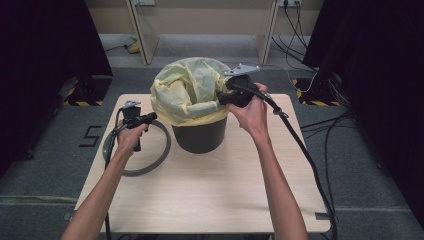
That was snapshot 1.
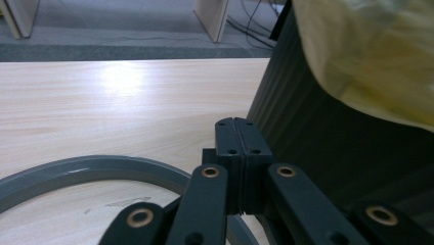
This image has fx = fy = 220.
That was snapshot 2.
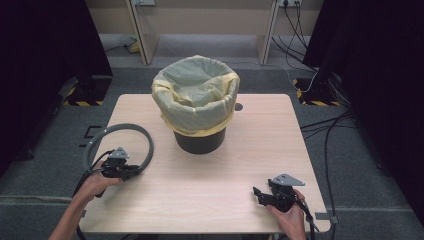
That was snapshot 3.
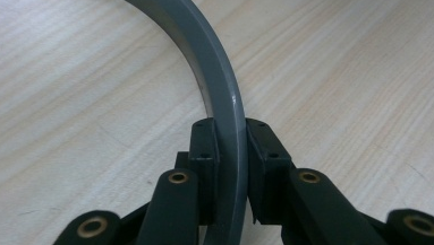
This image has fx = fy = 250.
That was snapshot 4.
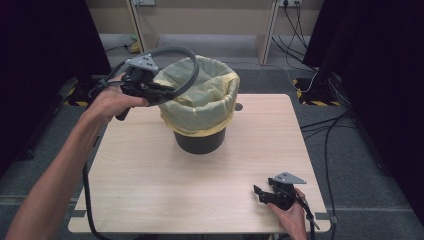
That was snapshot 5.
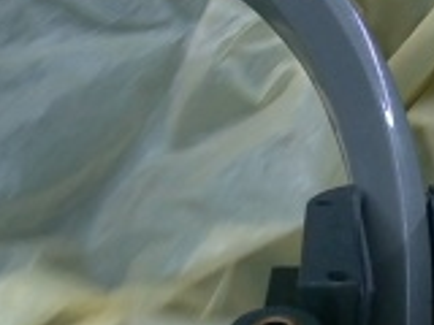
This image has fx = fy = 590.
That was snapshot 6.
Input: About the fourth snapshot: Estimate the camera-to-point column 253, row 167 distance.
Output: The camera sees point column 253, row 167 at a depth of 8.3 centimeters.
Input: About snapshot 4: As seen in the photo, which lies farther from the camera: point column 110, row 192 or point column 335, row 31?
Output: Between point column 110, row 192 and point column 335, row 31, the more distant from the lens is point column 335, row 31.
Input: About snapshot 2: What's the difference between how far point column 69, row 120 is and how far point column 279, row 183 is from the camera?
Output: Depth-wise, point column 69, row 120 exceeds point column 279, row 183 by 16.4 centimeters.
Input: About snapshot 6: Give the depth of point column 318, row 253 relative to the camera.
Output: The estimated depth of point column 318, row 253 from the camera is 8.2 centimeters.
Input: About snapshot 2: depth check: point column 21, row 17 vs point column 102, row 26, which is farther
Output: As for point column 21, row 17 and point column 102, row 26, the farther away is point column 102, row 26.
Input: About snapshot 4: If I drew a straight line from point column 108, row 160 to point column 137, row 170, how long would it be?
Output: Measured in 3D, the distance from point column 108, row 160 to point column 137, row 170 is 1.4 centimeters.
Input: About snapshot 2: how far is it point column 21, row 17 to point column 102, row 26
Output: Point column 21, row 17 and point column 102, row 26 sit about 41.7 centimeters from each other.
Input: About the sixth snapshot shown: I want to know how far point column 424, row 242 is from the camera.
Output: The camera is separated from point column 424, row 242 by 9.1 centimeters.
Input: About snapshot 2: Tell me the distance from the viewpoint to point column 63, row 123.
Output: Point column 63, row 123 lies at roughly 22.7 centimeters from the camera.
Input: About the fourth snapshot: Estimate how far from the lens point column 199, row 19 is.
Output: The estimated depth of point column 199, row 19 from the camera is 10.1 centimeters.
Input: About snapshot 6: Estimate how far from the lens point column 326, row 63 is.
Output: The estimated depth of point column 326, row 63 from the camera is 11.2 centimeters.
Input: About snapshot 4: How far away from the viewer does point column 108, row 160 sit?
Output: The distance from the camera to point column 108, row 160 is 10.9 centimeters.
